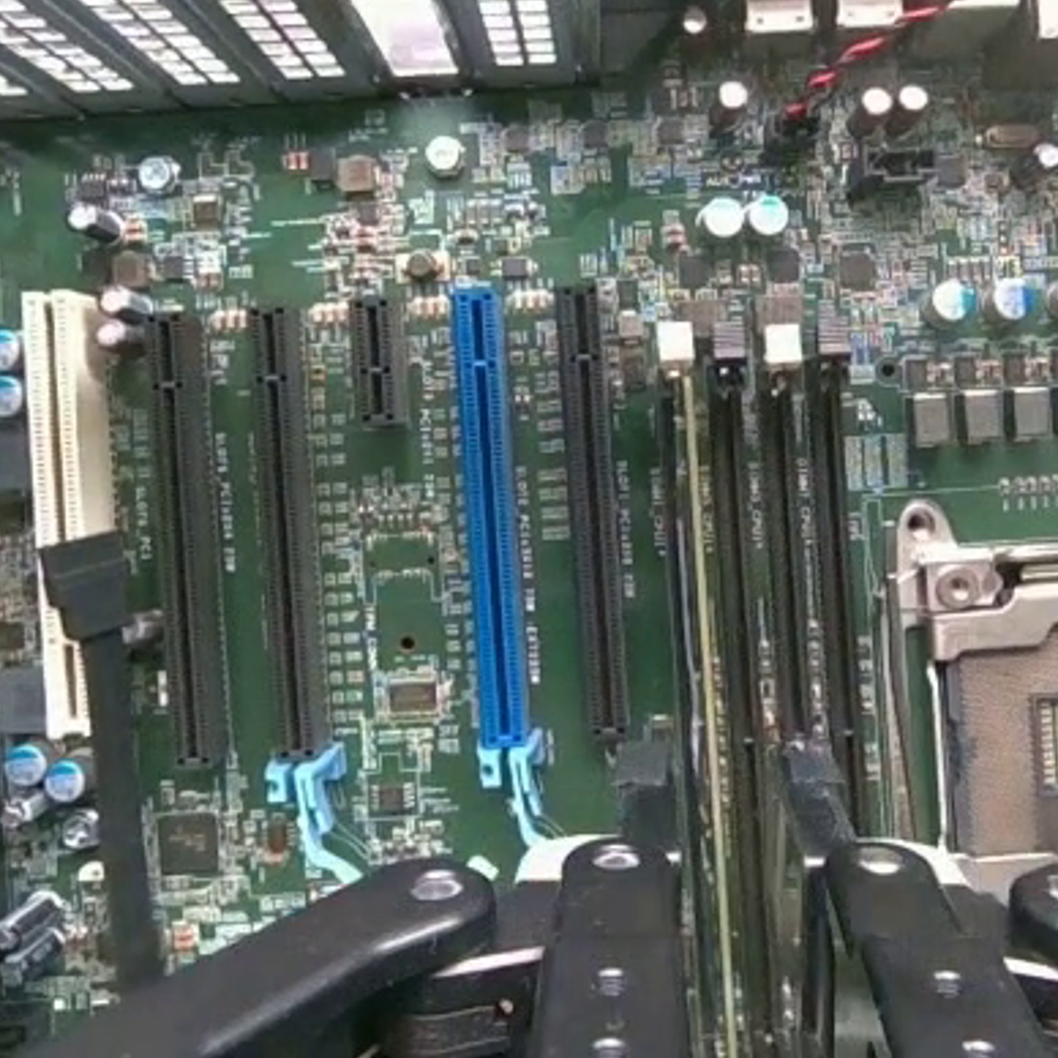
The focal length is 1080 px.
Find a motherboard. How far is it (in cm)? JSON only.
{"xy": [524, 437], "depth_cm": 22.1}
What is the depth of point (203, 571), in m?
0.213
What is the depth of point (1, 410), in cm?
20.9
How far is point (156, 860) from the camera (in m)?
0.218
